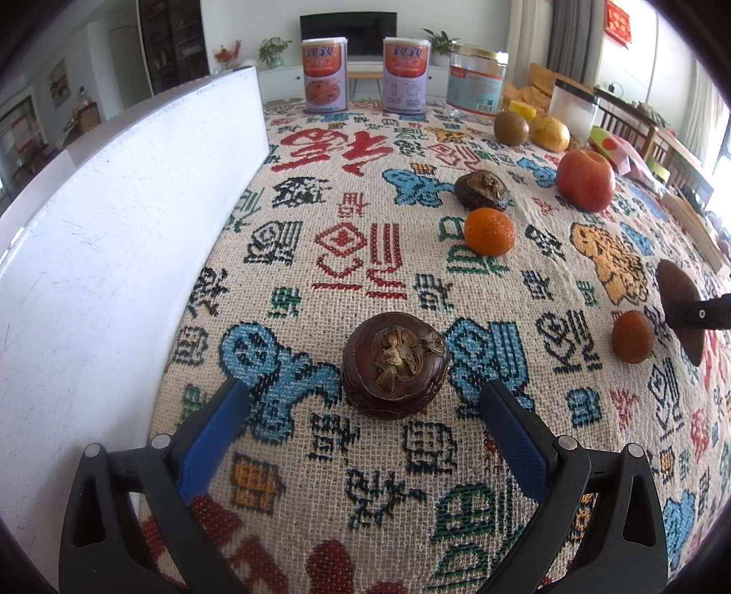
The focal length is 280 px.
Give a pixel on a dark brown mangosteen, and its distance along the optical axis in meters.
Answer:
[394, 363], 0.093 meters

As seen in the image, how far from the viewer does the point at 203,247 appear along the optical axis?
0.154m

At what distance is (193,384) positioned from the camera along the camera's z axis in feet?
0.368

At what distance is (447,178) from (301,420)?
21.3 cm

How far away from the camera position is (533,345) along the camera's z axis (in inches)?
4.87

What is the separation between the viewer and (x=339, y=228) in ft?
0.573

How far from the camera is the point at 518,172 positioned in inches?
9.37

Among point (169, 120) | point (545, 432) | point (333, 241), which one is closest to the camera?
point (545, 432)

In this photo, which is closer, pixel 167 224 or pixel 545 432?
pixel 545 432

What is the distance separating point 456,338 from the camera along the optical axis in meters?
0.128

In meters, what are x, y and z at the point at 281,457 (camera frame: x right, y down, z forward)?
(-0.032, 0.060, 0.096)

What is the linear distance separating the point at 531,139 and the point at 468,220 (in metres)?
0.309

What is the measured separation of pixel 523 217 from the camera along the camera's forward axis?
18.5 centimetres

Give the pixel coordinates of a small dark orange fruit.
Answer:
(632, 337)

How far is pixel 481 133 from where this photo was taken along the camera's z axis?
306 millimetres

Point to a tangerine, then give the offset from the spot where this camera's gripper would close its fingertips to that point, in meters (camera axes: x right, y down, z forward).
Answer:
(489, 230), offset (0.073, -0.076, 0.016)

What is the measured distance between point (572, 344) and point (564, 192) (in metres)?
0.176

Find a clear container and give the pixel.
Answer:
(573,107)

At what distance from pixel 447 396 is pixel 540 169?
0.950ft

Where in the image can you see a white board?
(100,255)

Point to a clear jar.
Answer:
(478, 79)

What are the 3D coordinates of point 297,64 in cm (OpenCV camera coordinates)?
(-60.5, -222.5, 188.8)

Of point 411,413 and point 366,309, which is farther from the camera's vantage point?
point 366,309
